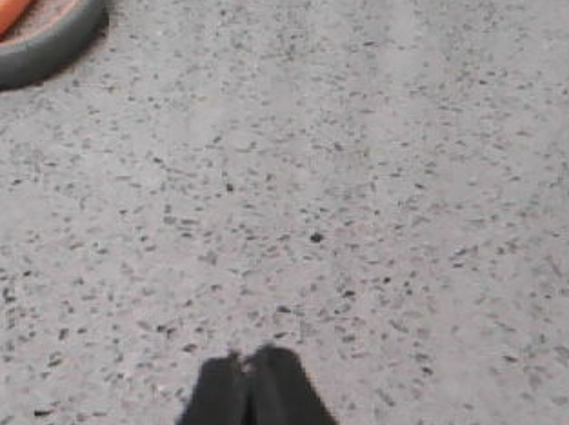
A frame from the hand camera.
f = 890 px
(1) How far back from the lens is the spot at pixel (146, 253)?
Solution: About 19.9 cm.
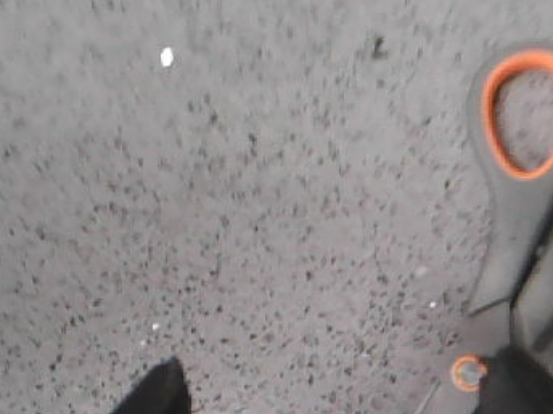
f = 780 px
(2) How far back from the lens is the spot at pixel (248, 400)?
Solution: About 25.8 cm.
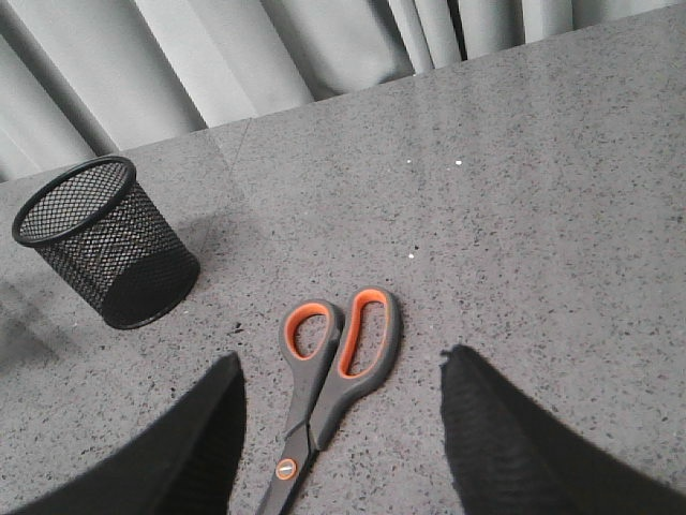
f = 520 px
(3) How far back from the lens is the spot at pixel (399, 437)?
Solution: About 26.6 cm.
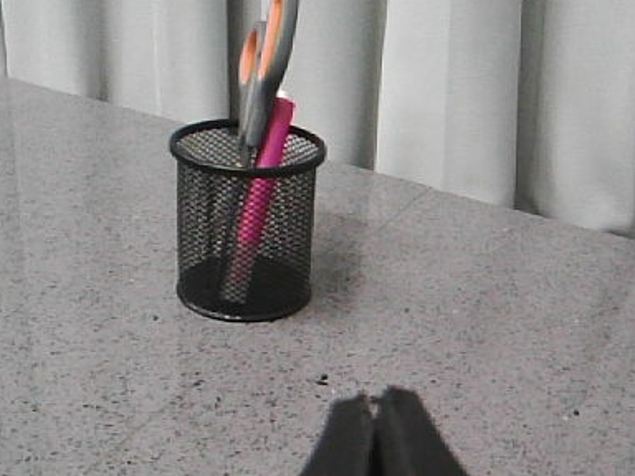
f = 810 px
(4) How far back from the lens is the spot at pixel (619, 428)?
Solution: About 40.5 cm.
